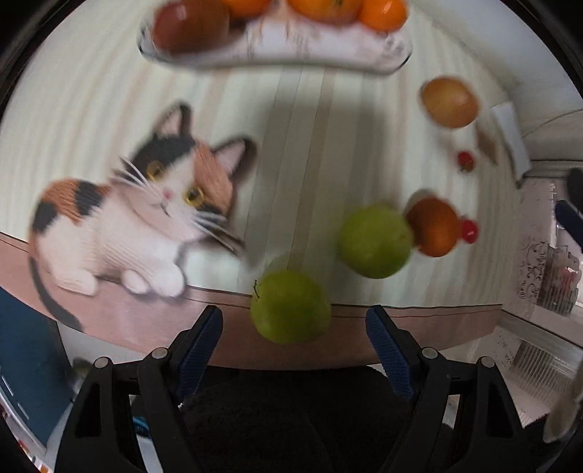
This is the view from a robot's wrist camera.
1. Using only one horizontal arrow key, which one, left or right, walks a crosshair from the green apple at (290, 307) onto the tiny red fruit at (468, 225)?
Right.
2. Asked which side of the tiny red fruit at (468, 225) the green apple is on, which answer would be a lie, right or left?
Right.
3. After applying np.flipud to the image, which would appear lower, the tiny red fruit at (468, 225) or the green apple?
The tiny red fruit.
